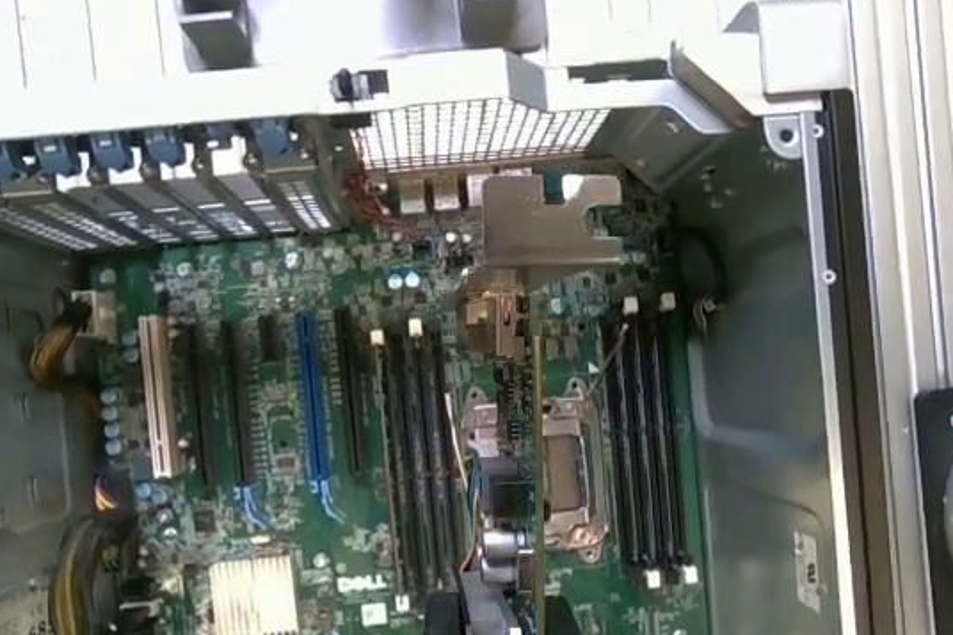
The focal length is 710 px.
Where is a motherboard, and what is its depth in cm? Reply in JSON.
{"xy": [301, 402], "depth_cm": 38.1}
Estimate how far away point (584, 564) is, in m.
0.39
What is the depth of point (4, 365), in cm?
31.1
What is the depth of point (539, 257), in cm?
13.5
